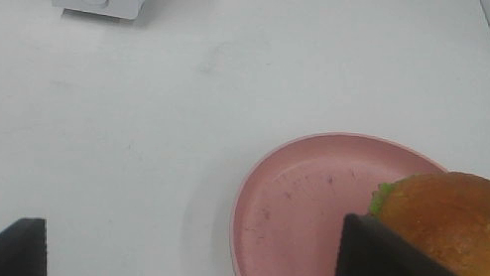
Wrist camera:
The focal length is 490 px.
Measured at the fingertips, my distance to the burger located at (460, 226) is 221mm.
